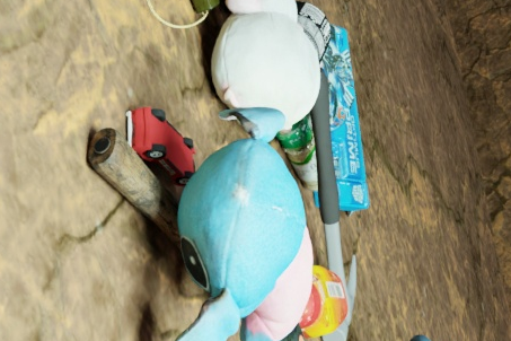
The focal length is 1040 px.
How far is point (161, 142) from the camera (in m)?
0.832
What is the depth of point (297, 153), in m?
1.190
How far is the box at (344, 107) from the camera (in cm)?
136.7
